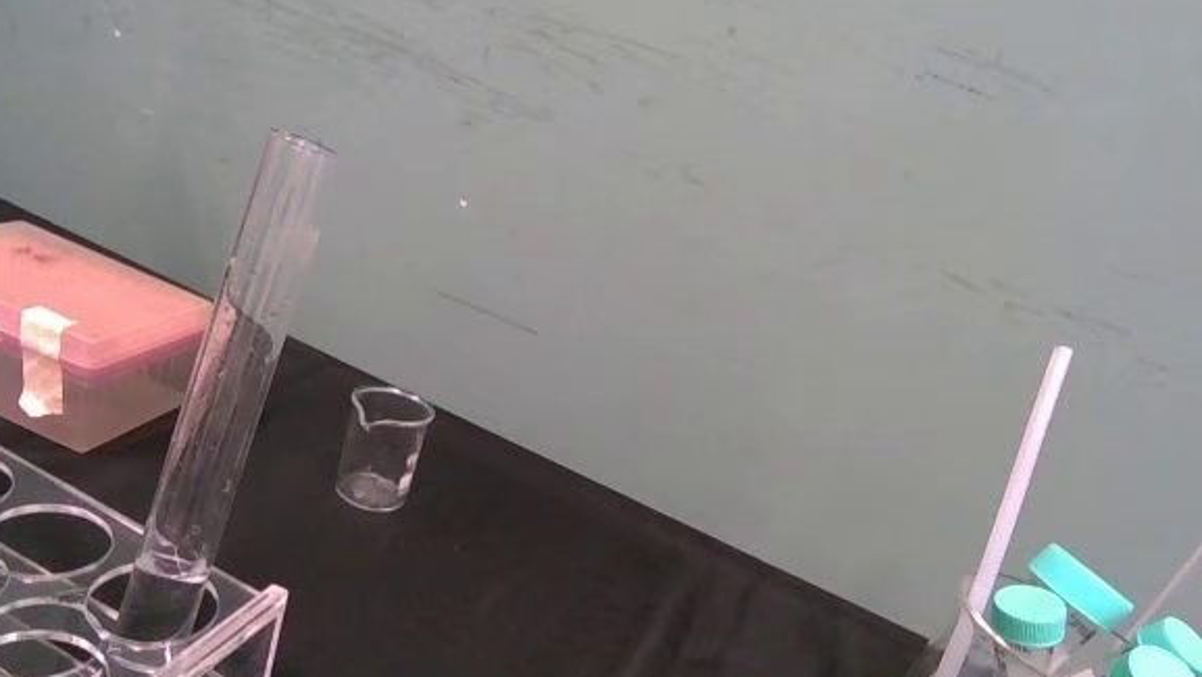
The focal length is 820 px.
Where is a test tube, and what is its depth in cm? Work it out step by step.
Pixel: (280, 236)
Edge pixels: (146, 640), (309, 141)
Apparent span = √((309 - 146)² + (640 - 141)²) = 525 px
Real span ≈ 12.7 cm
Distance from the camera = focal length · real span / apparent span = 820 · 12.7 / 525 = 19.8 cm
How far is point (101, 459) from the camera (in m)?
0.36
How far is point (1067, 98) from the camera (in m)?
0.58
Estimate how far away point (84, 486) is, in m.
0.34
